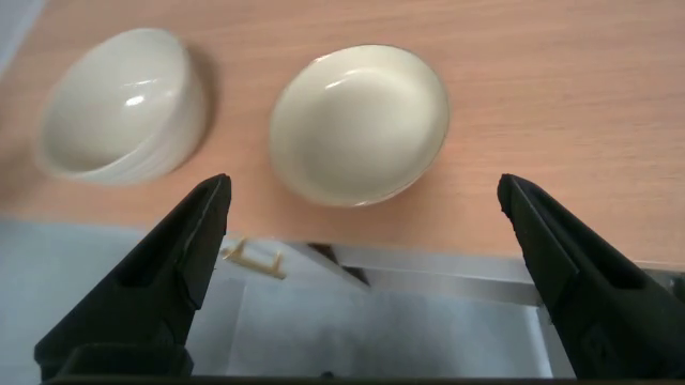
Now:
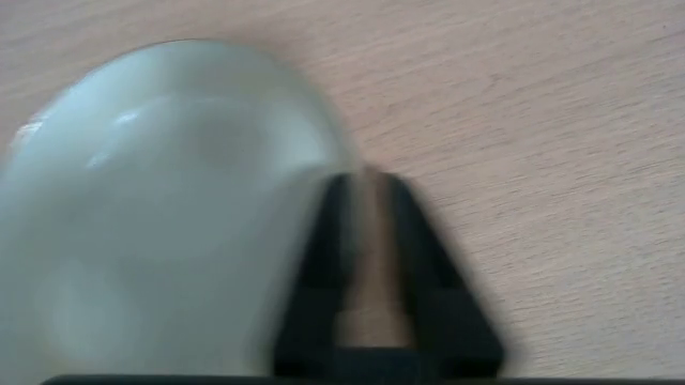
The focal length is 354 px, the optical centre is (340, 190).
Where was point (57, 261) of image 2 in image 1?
[312, 132]
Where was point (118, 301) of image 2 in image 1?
[335, 158]
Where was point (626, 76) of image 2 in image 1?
[644, 110]
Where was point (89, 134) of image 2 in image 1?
[342, 77]
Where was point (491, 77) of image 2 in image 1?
[564, 95]
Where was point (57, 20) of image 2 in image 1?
[327, 19]
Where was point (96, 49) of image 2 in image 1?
[346, 38]
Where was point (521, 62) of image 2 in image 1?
[584, 91]
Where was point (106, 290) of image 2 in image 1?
[331, 152]
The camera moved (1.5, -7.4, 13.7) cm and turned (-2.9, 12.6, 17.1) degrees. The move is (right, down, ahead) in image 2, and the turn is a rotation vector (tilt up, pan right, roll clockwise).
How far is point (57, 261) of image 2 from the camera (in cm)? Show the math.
In image 1: (312, 132)
Lens distortion: small
Corrected for the turn = (312, 132) rotated by (2.9, -12.6, -17.1) degrees = (212, 134)
Shift in x = 212 - 57 = 155 px
Pixels from centre = 212 - 340 = -128 px
Depth = (focal length * move right - pixels from centre * move ahead) / shift = (354 * 1.5 - (-128) * 13.7) / 155 = (531 - (-1753.6)) / 155 = 2284.6 / 155 = 14.7 cm
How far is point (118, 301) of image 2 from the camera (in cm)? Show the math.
In image 1: (335, 158)
Lens distortion: small
Corrected for the turn = (335, 158) rotated by (2.9, -12.6, -17.1) degrees = (244, 154)
Shift in y = 154 - 301 = -147 px
Pixels from centre = 154 - 190 = -36 px
Depth = (focal length * move down - pixels from centre * move ahead) / shift = (354 * (-7.4) - (-36) * 13.7) / (-147) = (-2619.6 - (-493.2)) / (-147) = -2126.4 / (-147) = 14.5 cm
